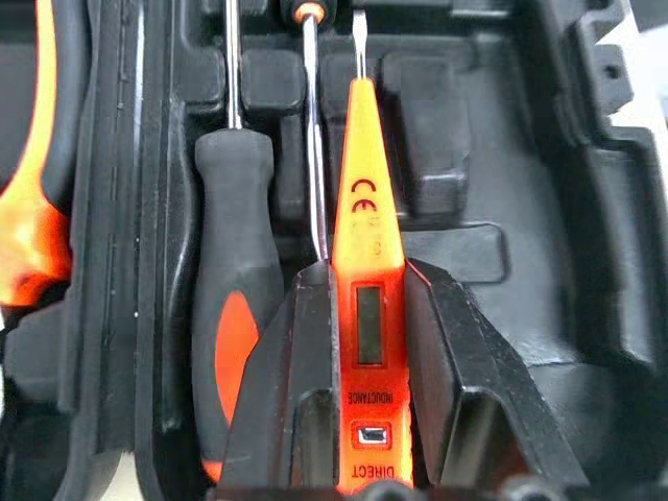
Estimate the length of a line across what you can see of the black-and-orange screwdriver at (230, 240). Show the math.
Physical size ~ 1.9 cm
Edges: (201, 240), (274, 241)
Size in the image = sqrt((274 - 201)**2 + (241 - 240)**2) = 73 px
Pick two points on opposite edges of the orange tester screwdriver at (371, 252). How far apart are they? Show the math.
Physical size ~ 1.6 cm
Edges: (332, 254), (403, 252)
Size in the image = sqrt((403 - 332)**2 + (254 - 252)**2) = 71 px
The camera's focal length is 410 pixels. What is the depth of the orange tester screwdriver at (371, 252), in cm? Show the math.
Distance from the camera = focal length * physical size / size in the image = 410 * 1.6 / 71 = 9.2 cm
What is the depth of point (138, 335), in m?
0.094
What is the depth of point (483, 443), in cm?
6.1
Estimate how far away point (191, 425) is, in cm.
9.8
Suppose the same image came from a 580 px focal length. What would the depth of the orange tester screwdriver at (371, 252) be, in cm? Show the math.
Distance from the camera = focal length * physical size / size in the image = 580 * 1.6 / 71 = 13.1 cm
